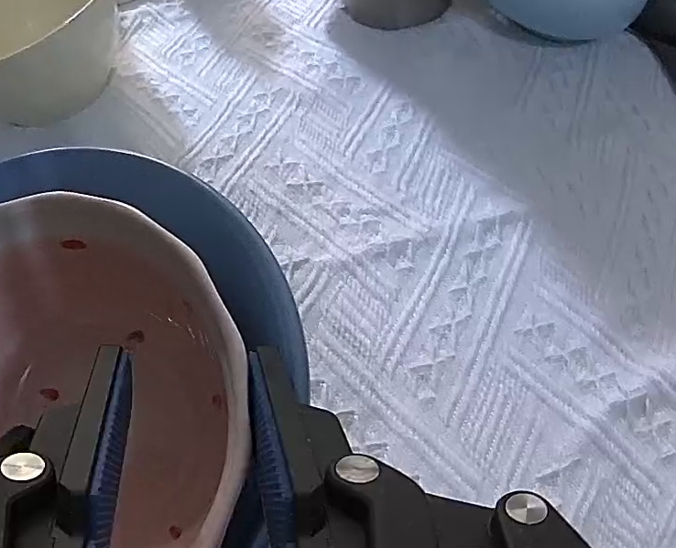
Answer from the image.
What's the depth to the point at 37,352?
0.155 meters
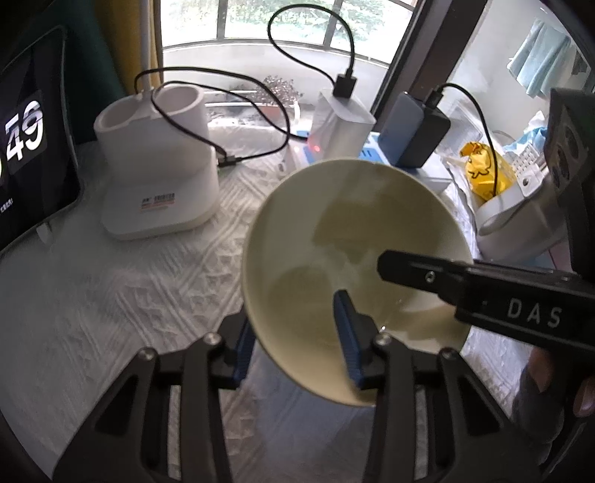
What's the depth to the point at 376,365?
0.068 meters
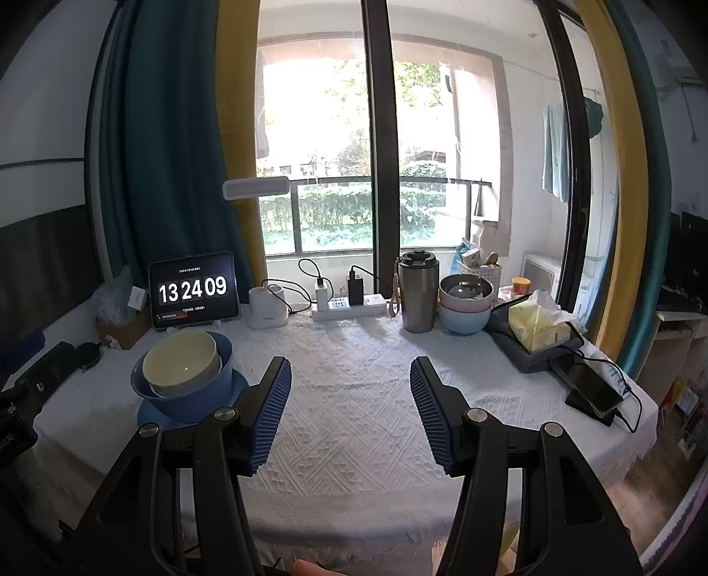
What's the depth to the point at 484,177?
2.089 meters
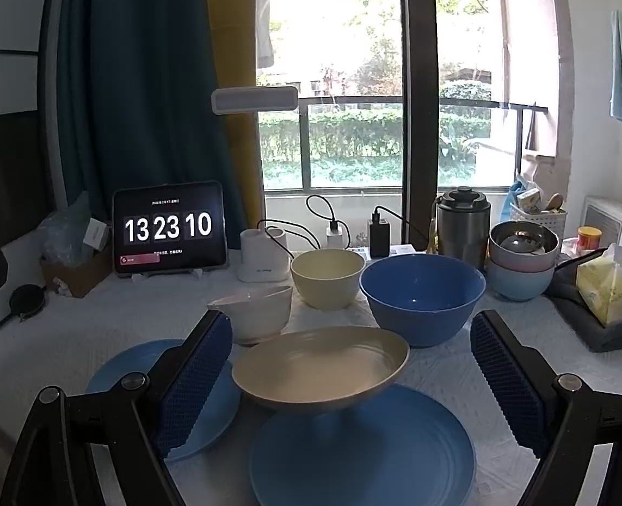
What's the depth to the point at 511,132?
1.957 meters
